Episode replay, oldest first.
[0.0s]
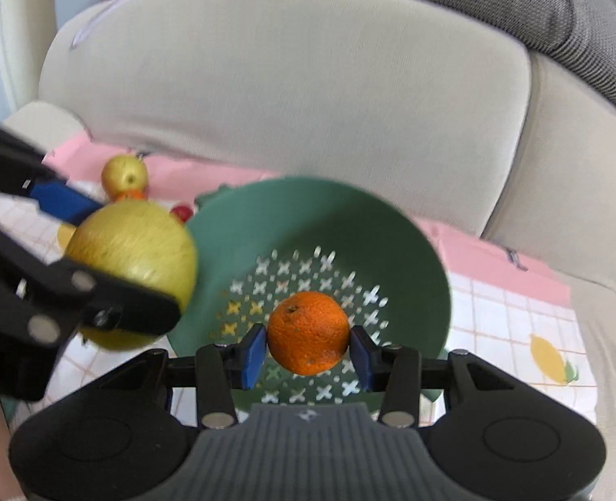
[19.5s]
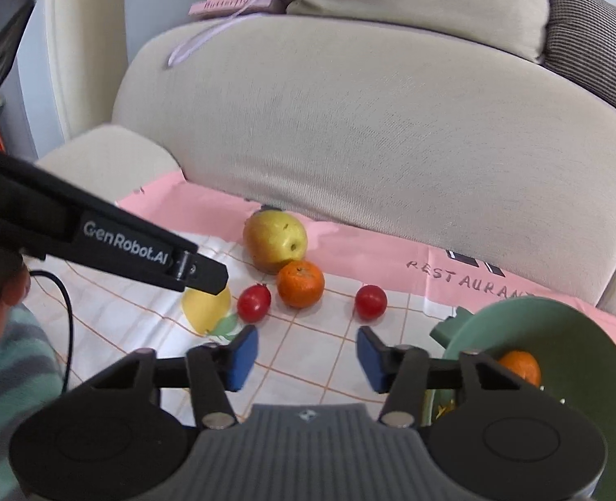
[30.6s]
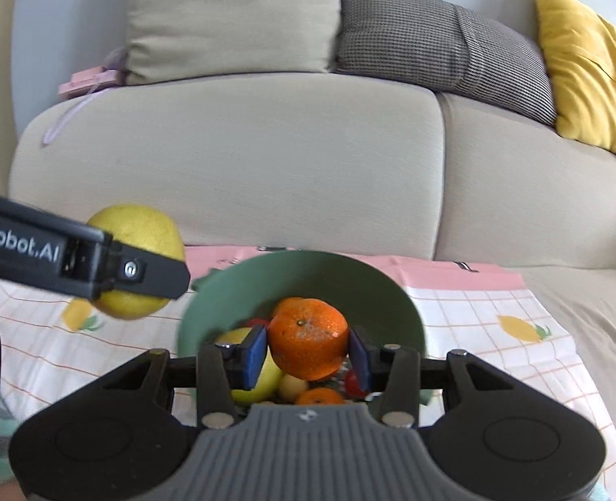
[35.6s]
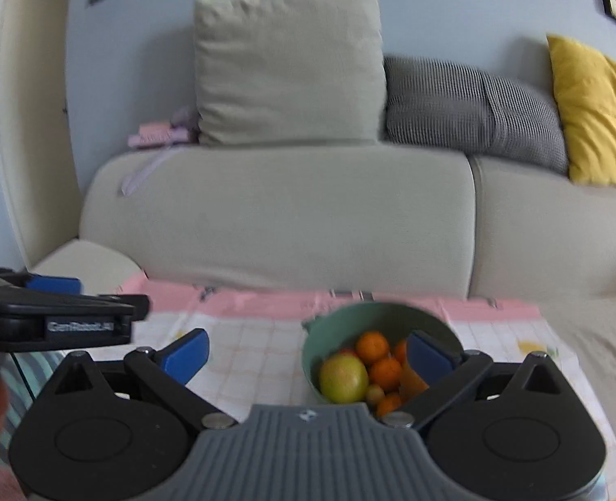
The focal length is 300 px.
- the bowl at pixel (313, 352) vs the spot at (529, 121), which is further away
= spot at (529, 121)
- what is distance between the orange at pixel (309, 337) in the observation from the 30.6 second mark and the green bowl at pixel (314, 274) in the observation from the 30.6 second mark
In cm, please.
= 19.4
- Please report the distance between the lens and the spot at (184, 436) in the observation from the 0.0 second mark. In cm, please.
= 4.9
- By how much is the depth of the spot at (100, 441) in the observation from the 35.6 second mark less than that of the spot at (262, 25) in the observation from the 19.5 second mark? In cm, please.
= 35.1
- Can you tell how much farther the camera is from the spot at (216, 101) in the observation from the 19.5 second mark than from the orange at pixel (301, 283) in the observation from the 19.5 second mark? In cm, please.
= 16.3
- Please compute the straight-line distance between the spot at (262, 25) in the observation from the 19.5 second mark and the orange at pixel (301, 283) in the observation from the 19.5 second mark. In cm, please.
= 41.0
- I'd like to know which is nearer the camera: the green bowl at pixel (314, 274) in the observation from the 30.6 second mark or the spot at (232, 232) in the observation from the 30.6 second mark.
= green bowl at pixel (314, 274) in the observation from the 30.6 second mark
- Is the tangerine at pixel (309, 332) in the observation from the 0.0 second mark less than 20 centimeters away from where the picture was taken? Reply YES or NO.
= YES
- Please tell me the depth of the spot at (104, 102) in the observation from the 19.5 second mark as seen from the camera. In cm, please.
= 132.9
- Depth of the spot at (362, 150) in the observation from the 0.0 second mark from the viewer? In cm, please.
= 40.3
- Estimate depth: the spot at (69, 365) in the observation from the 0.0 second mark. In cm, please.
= 21.3
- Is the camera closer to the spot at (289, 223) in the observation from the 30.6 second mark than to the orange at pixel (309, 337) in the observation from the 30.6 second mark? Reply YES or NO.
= NO
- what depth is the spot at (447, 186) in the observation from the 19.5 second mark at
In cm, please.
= 35.8
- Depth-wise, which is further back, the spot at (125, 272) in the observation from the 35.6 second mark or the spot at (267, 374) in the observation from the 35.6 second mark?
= spot at (125, 272) in the observation from the 35.6 second mark
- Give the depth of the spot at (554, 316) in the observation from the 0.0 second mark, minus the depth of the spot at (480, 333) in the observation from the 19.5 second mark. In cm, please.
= 10.9
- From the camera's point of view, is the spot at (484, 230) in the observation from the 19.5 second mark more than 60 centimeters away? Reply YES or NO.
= NO
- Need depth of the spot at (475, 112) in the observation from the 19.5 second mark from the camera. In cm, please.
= 31.9
